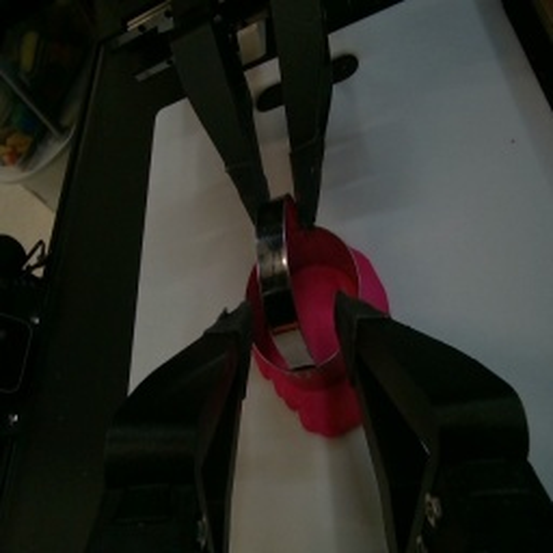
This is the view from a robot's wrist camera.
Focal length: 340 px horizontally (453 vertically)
Determine the additional camera distance of the point at <132, 167> over the point at <357, 111>. [centimetres]
=> 6.5
Which is closer to the camera if you compare the point at <415, 130> and the point at <39, 361>?
=> point at <415, 130>
How far off is the point at <234, 249> from whoever took this picture in centimetres?
=> 23.9
Camera-to-point at <37, 193> range in centimetres?
=> 96.2
Camera distance of the point at <117, 89> in centimetres?
=> 35.7
